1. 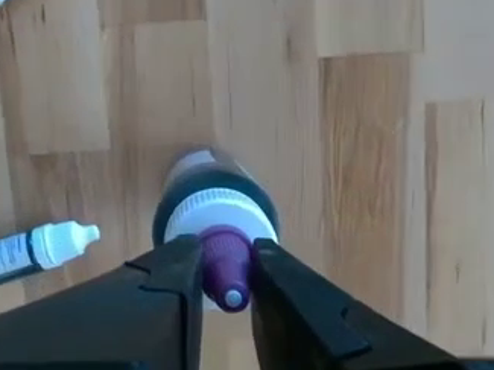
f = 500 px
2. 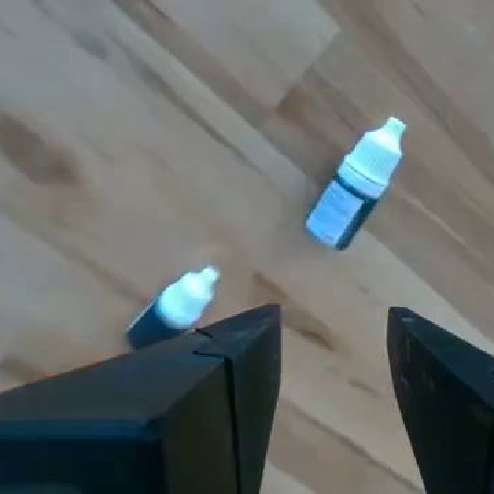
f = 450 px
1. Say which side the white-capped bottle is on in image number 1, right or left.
left
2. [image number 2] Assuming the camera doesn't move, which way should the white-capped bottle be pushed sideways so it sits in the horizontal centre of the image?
left
